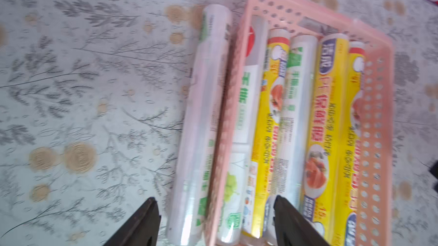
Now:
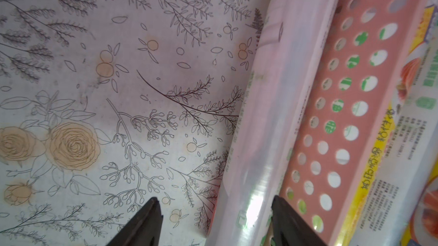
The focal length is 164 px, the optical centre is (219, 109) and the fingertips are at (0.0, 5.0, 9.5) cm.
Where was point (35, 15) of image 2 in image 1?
[65, 83]
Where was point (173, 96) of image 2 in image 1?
[144, 120]
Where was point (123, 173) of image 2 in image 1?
[111, 173]
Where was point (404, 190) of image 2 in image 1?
[291, 161]
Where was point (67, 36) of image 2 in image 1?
[81, 92]
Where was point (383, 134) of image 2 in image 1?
[269, 128]
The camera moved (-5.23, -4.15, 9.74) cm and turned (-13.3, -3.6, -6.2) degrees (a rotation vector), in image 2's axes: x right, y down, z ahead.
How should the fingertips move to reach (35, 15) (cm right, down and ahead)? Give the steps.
In image 1: (65, 83)
Lens distortion: small
Without the rotation = (65, 83) rotated by (13.3, 3.6, 6.2) degrees = (78, 28)
Parallax in x = 78 - 35 = 43 px
Pixels from centre = 78 - 219 = -141 px
Depth = (focal length * move right - pixels from centre * move ahead) / parallax = (164 * (-5.23) - (-141) * 9.74) / 43 = (-857.72 - (-1373.34)) / 43 = 515.62 / 43 = 12.0 cm
Right of the camera ≈ -13.4 cm
Down from the camera ≈ -6.6 cm
Offset = (right, down, depth) - fingertips = (-13.4, -6.6, 12.0) - (0.0, 5.0, 9.5) = (-13.4, -11.6, 2.5) cm
Would closing now pinch that exact spot? no
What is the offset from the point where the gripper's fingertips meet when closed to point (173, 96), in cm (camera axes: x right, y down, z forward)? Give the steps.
In image 1: (144, 120)
Lens distortion: small, but non-square pixels can throw off triangulation
Depth by eye ≈ 14.3 cm
Right of the camera = (x - centre x) * depth / focal length = (173 - 219) * 14.3 / 164 = -4.0 cm
Down from the camera = (y - centre y) * depth / focal length = (96 - 109) * 14.3 / 164 = -1.1 cm
Offset = (right, down, depth) - fingertips = (-4.0, -1.1, 14.3) - (0.0, 5.0, 9.5) = (-4.0, -6.1, 4.8) cm
Would closing now pinch that exact spot? no
